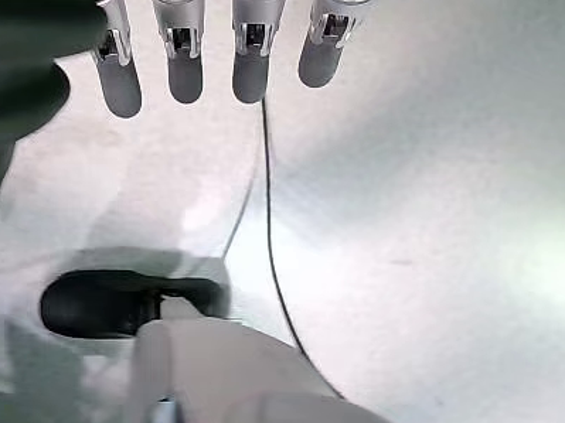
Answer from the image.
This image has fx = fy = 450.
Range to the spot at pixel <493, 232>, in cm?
Somewhere near 57.8 cm.
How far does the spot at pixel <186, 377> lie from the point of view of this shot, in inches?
It's about 8.3 in away.
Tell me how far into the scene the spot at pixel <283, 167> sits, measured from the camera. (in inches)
20.7 in or so.
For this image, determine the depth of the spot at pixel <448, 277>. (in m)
0.567 m or so.
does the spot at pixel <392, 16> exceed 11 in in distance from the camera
Yes.
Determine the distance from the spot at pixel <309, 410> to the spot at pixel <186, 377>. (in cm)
roughly 6.0 cm
